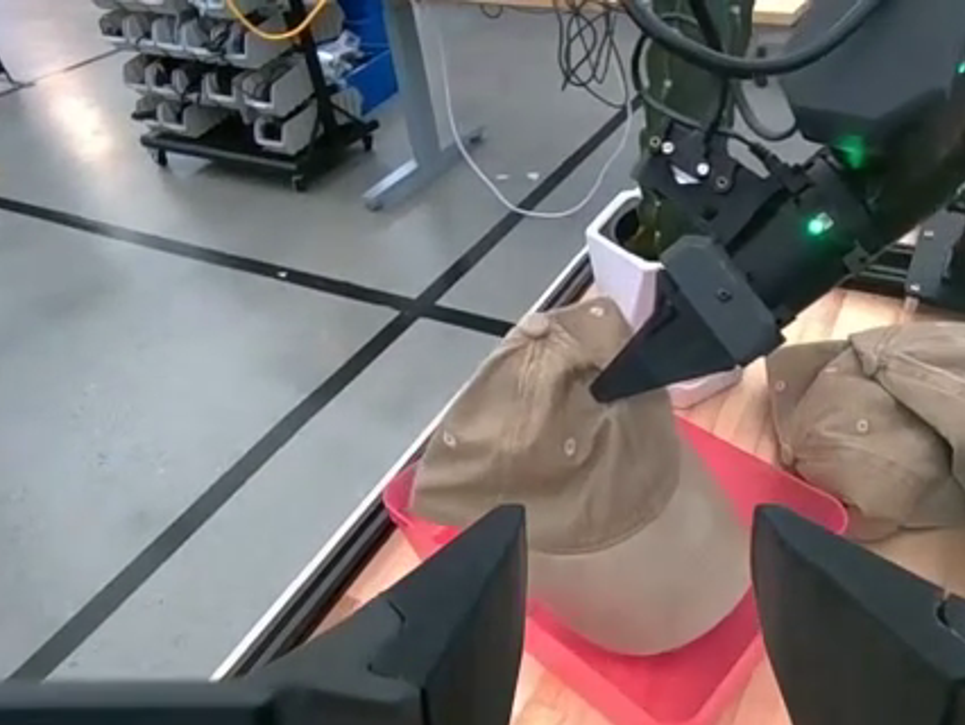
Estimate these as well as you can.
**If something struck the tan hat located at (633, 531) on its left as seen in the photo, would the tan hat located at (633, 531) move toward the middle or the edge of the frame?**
the edge

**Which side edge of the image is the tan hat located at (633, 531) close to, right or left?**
right

